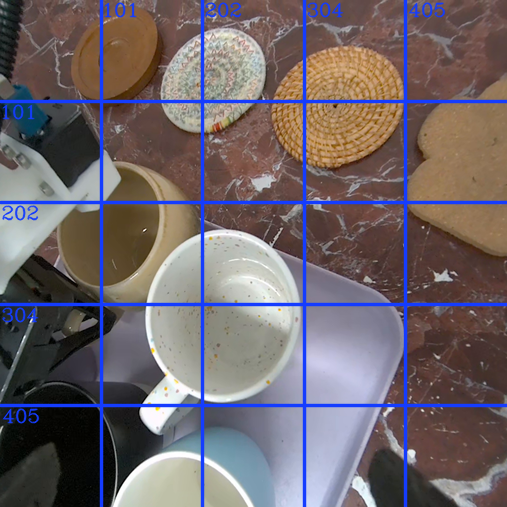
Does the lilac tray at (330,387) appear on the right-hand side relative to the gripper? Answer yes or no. yes
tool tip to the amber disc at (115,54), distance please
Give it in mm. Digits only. 401
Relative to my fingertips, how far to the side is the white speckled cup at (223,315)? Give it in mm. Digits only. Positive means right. 16
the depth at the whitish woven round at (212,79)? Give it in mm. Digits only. 312
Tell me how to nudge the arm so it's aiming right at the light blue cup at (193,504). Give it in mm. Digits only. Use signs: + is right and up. [-8, -132]
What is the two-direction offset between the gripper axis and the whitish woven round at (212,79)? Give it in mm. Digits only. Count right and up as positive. [9, 114]
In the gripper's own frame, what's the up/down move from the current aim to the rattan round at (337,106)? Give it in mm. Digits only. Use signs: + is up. 91
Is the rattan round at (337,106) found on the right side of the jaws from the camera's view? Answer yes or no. yes
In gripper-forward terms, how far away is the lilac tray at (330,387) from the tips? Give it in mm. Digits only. 117
